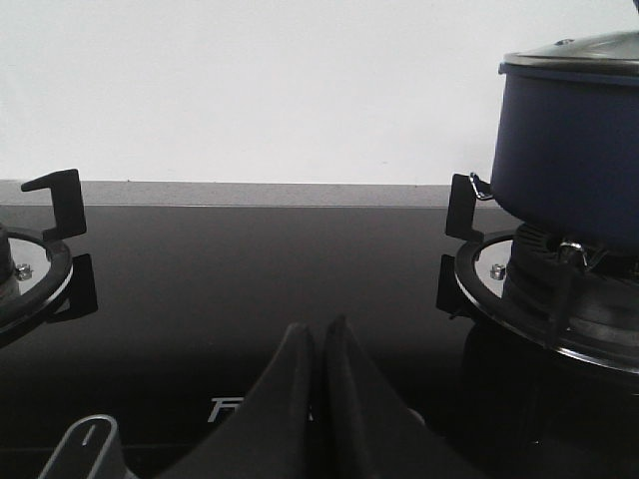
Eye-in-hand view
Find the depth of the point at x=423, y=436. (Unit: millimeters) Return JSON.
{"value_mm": 71}
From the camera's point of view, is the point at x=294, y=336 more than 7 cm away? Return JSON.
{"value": true}
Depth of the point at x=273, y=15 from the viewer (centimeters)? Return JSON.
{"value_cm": 50.1}
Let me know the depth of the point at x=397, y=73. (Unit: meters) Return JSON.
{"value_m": 0.529}
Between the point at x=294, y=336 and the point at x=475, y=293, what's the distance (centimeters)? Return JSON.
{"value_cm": 23.5}
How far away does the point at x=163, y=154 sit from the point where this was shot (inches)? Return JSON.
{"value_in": 21.4}
